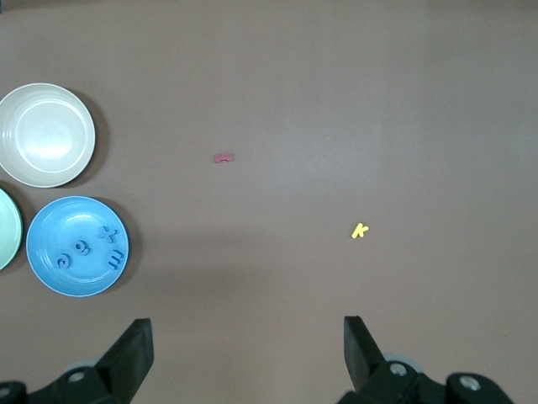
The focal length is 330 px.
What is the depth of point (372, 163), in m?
0.649
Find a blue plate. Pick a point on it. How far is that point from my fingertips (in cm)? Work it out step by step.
Where the fingertips would meet: at (249, 321), depth ~ 16.4 cm
Blue plate: at (77, 241), depth ~ 64.5 cm
Ahead = object depth - fingertip depth = 64.5 - 16.4 = 48.1 cm
Right of the fingertips ~ -37.5 cm
Down from the fingertips ~ 1.7 cm
Total distance = sqrt(ahead**2 + right**2 + down**2) = sqrt(48.1**2 + (-37.5)**2 + 1.7**2) = 61.0 cm
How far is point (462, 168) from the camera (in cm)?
65.1
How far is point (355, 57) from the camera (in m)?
0.639
